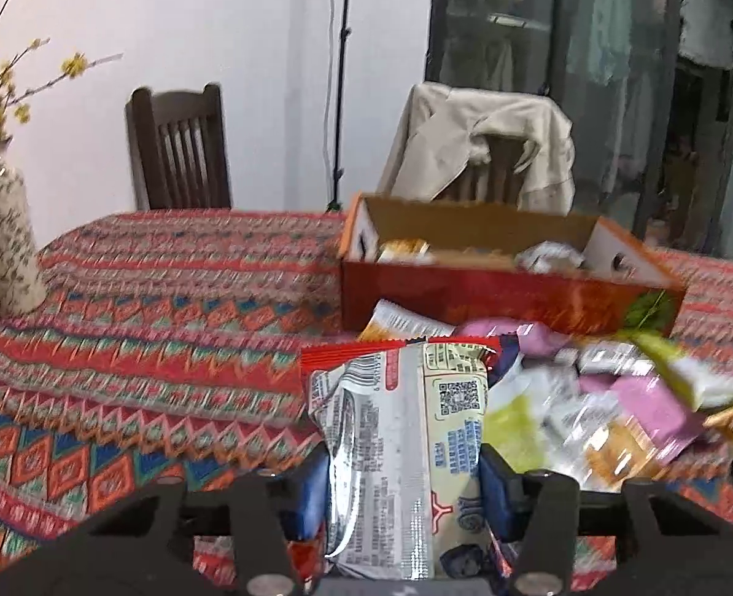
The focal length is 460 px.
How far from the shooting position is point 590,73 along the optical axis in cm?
206.8

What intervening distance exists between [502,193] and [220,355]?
44.93 inches

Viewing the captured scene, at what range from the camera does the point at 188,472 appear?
0.240 meters

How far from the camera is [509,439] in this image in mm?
223

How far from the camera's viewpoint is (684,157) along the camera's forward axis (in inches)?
118.55

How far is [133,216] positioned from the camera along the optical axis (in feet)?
2.325

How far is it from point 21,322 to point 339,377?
425 millimetres

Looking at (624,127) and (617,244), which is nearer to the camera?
(617,244)

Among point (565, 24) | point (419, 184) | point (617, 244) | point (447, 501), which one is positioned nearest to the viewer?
point (447, 501)

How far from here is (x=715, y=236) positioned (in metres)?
1.974

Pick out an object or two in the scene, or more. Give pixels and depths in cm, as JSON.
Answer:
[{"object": "orange box", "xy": [503, 294], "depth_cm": 36.3}]

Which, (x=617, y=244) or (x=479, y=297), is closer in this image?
(x=479, y=297)

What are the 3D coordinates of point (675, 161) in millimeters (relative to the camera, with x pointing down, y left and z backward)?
(-1208, -2515, -3062)

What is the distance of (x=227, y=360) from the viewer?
1.133 feet

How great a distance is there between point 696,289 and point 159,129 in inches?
38.92

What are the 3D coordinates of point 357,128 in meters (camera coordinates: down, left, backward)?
(-0.709, 0.046, -1.836)

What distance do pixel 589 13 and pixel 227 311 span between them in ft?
8.279

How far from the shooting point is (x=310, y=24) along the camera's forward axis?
65.79 inches
